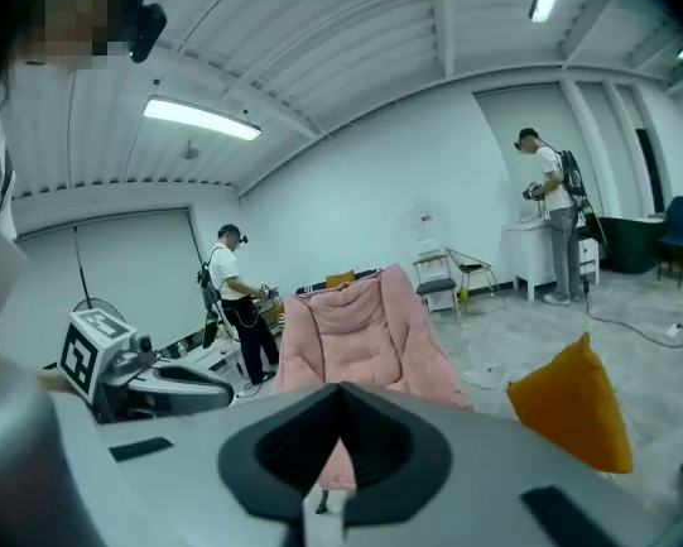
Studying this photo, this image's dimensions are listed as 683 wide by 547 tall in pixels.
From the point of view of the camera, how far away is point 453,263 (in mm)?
2054

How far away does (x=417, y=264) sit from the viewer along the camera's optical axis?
2046mm

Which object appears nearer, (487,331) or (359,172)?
(487,331)

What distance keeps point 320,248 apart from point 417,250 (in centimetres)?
140.7

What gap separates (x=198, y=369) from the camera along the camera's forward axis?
0.168 metres

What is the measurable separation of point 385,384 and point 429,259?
162.8cm

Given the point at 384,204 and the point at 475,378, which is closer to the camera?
the point at 475,378

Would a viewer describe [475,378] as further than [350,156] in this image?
No

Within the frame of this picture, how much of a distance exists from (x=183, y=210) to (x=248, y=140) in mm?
1524

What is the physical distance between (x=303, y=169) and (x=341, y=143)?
0.692m

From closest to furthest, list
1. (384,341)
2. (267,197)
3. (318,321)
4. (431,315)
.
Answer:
(384,341)
(318,321)
(431,315)
(267,197)

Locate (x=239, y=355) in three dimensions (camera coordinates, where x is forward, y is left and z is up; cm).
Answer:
(244.3, 151.6, -119.7)

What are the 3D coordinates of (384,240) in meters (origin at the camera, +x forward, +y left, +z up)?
(2.459, -0.564, 0.436)

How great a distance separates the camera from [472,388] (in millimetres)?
907

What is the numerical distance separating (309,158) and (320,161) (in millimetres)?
186

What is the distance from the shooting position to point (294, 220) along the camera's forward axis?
2944 mm

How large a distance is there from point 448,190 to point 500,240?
863mm

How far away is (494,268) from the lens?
6.433 ft

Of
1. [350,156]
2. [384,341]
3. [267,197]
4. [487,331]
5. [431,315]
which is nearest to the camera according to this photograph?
[384,341]

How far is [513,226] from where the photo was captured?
5.485 ft

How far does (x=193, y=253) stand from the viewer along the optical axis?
2.542m

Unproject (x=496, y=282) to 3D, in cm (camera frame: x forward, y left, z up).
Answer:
(197.4, -192.7, -8.2)

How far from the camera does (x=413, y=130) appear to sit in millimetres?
1992
